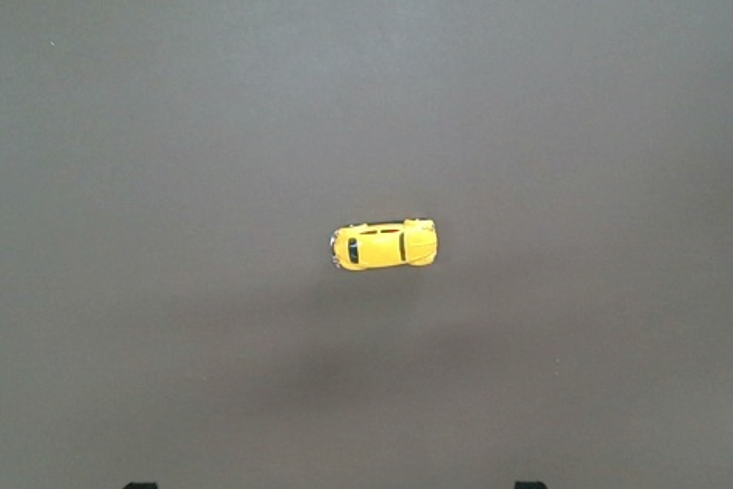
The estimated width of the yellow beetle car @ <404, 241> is 4 centimeters.
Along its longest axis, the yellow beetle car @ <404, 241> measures 11 centimeters.
